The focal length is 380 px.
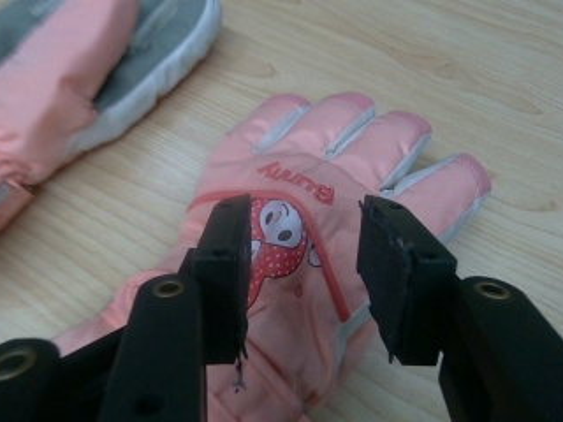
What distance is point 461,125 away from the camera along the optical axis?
219 mm

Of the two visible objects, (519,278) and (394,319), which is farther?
(519,278)

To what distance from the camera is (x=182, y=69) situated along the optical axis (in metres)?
0.200

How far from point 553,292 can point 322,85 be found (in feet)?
0.517

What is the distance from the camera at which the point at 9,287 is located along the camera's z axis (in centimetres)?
16.2

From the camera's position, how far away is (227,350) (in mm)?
76

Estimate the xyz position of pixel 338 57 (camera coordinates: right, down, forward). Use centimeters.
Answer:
(3.5, -9.4, 23.4)

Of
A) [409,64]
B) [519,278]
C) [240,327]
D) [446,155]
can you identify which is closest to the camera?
[240,327]

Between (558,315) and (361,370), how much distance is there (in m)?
0.096

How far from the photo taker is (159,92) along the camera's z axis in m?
0.196

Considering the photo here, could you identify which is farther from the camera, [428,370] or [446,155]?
[446,155]

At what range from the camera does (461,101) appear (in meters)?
0.227

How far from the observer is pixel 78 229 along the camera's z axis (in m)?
0.176

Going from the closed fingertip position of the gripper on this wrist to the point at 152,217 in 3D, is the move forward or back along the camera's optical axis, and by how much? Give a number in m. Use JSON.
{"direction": "forward", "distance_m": 0.069}

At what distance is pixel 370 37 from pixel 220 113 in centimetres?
11.1

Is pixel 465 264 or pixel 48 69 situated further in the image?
pixel 465 264

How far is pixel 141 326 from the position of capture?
59 millimetres

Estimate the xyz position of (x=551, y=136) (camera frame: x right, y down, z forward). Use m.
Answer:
(0.153, -0.043, 0.221)

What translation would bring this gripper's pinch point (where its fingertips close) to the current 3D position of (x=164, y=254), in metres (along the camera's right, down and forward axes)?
(-0.059, 0.013, 0.062)

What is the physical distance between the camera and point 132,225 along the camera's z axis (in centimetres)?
17.9

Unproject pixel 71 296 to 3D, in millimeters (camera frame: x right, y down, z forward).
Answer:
(-92, 37, 163)

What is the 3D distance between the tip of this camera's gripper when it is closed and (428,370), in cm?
9.7

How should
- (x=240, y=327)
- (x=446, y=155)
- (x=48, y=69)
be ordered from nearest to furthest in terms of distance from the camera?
(x=240, y=327)
(x=48, y=69)
(x=446, y=155)

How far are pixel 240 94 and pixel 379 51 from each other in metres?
0.093

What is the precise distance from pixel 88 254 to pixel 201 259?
0.124 meters

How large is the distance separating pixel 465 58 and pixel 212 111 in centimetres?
16.2

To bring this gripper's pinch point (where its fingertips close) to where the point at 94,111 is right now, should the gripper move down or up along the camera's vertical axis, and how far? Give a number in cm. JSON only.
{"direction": "up", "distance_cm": 5.2}
